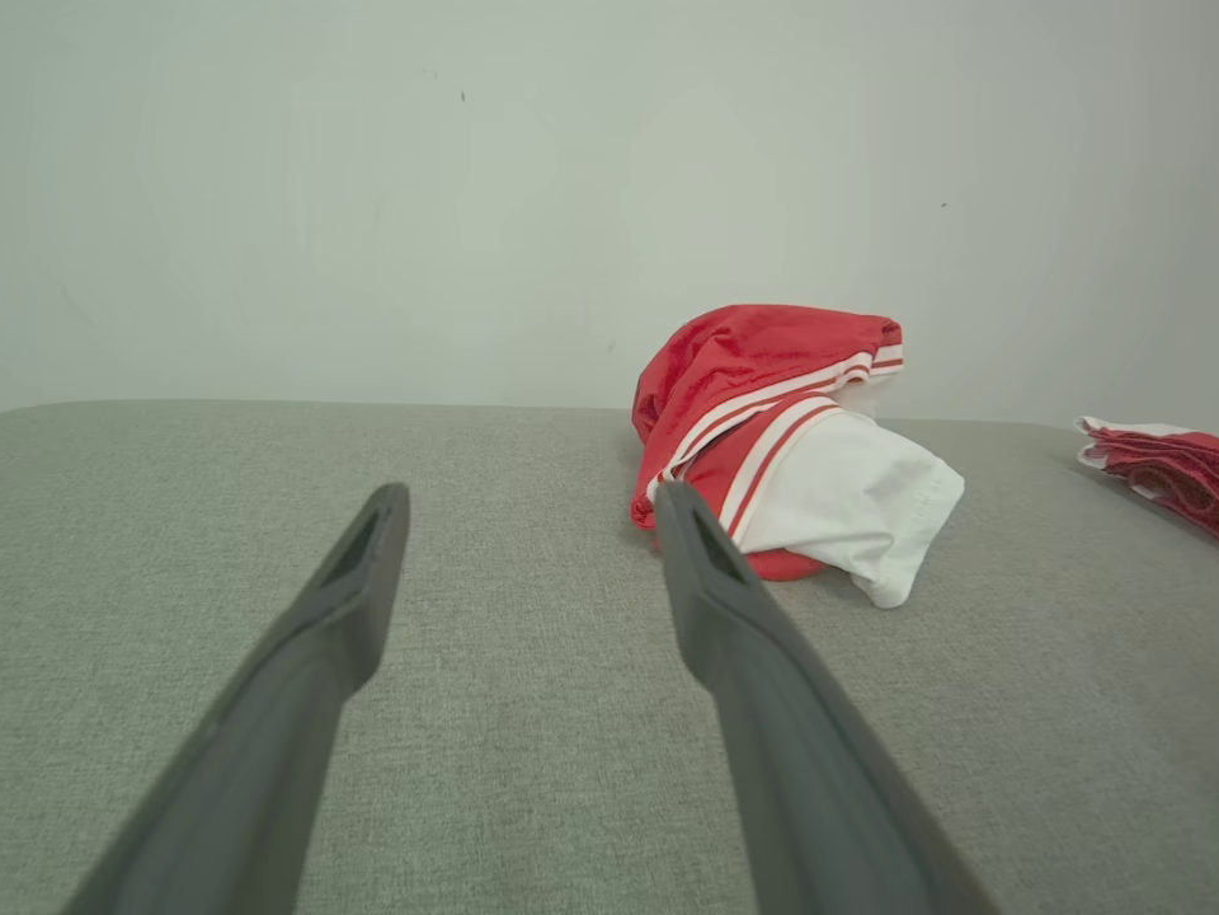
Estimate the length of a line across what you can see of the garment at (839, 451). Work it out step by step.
Real size ≈ 17.0 cm
Endpoints: (635, 402), (962, 481)
Size in the image = √((962 - 635)² + (481 - 402)²) = 336 px
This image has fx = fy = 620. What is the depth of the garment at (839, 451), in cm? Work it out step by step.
Depth = focal length · real size / size in the image = 620 · 17.0 / 336 = 31.4 cm
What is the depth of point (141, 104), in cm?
55.6
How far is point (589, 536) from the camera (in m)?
0.315
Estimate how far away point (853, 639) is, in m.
0.271
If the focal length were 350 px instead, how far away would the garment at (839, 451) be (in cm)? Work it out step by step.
Depth = focal length · real size / size in the image = 350 · 17.0 / 336 = 17.7 cm
